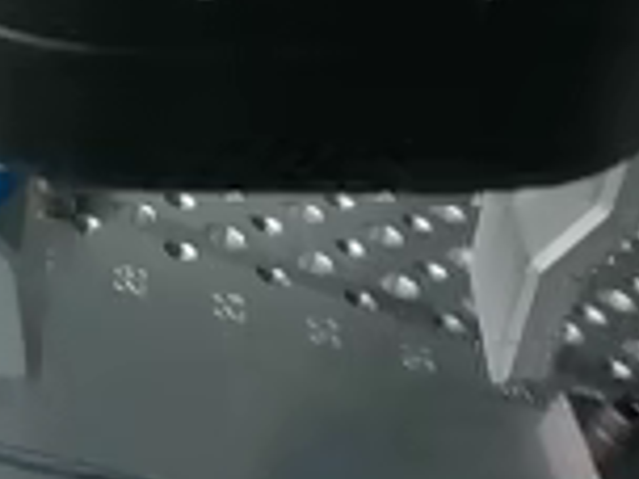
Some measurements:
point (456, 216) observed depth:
31.8 centimeters
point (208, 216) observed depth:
27.2 centimeters
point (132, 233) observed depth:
25.5 centimeters
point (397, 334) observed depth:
26.3 centimeters
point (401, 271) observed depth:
28.5 centimeters
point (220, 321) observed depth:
24.1 centimeters
